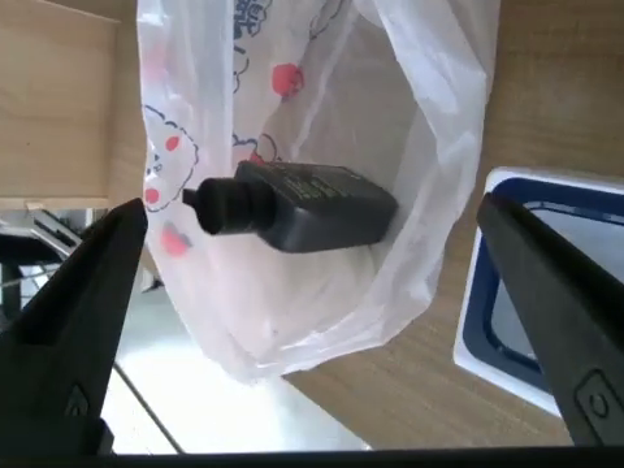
The spot at pixel <564, 219> sits 17 centimeters from the camera.
The distance between the camera and the spot at pixel <442, 406> comes out to 28 centimeters.
Along the camera's viewing axis, the spot at pixel <547, 52> is 23 centimeters out.
Weighing the spot at pixel <390, 278> against the spot at pixel <381, 43> for camera distance, the nearer is the spot at pixel <390, 278>.
